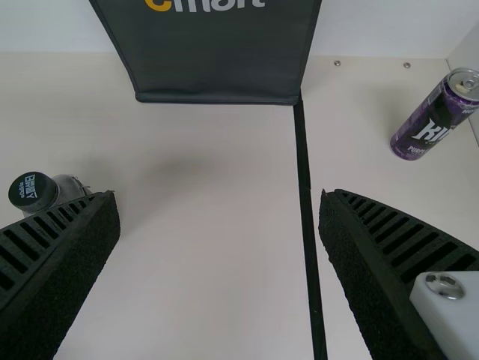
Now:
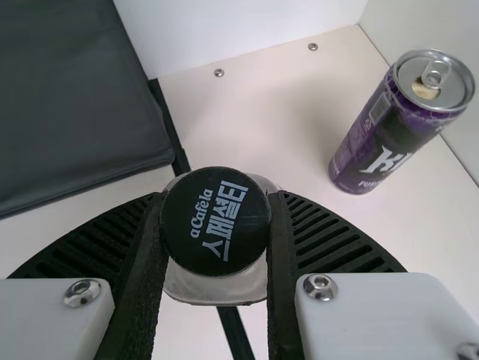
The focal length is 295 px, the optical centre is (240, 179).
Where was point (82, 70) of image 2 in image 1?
[288, 31]
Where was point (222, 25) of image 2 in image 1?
[351, 33]
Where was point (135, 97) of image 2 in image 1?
[300, 54]
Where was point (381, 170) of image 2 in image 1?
[425, 138]
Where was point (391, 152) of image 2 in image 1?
[434, 123]
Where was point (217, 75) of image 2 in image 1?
[335, 64]
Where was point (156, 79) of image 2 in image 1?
hidden
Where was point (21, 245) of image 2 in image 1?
[198, 120]
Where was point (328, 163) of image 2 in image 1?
[391, 137]
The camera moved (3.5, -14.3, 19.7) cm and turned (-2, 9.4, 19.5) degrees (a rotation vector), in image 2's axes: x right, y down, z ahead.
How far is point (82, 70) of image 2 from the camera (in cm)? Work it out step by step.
In image 1: (288, 31)
Lens distortion: small
Without the rotation = (288, 31) rotated by (2, -9.4, -19.5) degrees = (186, 18)
Disparity in x = 186 − 82 = 104 px
Pixels from centre = 186 − 240 = -54 px
Depth = (focal length × move right − pixels from centre × move ahead) / disparity = (295 × 3.5 − (-54) × 19.7) / 104 = (1032.5 − (-1063.8)) / 104 = 2096.3 / 104 = 20.2 cm
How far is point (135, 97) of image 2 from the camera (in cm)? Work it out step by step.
In image 1: (300, 54)
Lens distortion: small
Without the rotation = (300, 54) rotated by (2, -9.4, -19.5) degrees = (205, 38)
Disparity in x = 205 − 135 = 70 px
Pixels from centre = 205 − 240 = -35 px
Depth = (focal length × move right − pixels from centre × move ahead) / disparity = (295 × 3.5 − (-35) × 19.7) / 70 = (1032.5 − (-689.5)) / 70 = 1722 / 70 = 24.6 cm
